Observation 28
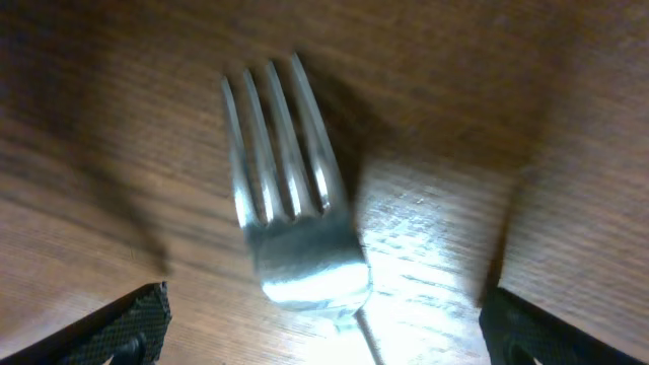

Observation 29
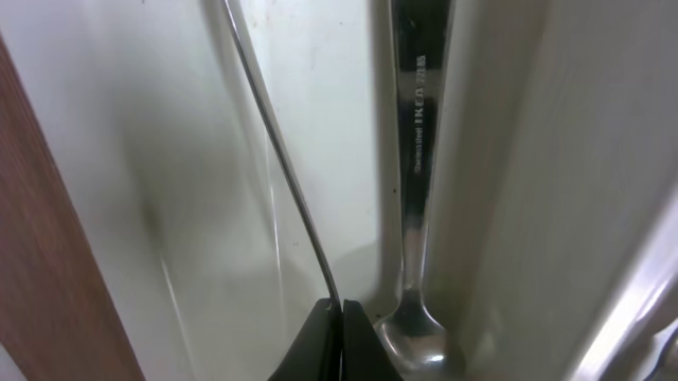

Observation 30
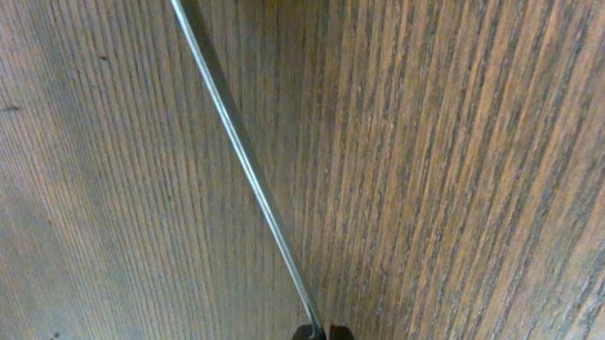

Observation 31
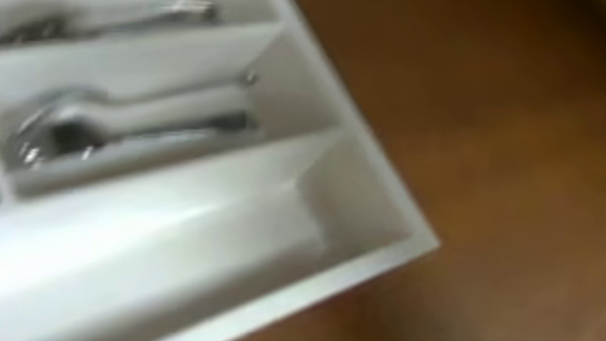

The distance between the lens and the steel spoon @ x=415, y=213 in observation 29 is 11 centimeters.
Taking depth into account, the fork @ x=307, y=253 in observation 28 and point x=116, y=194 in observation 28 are 6 centimeters apart.
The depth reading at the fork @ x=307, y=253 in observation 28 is 9 centimeters.
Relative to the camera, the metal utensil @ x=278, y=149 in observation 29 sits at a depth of 11 centimeters.
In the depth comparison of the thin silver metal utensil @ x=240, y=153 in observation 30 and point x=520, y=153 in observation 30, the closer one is point x=520, y=153 in observation 30.
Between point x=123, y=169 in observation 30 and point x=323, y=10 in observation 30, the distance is 8 centimeters.
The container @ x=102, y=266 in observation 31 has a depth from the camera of 44 centimeters.
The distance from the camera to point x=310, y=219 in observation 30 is 10 centimeters.
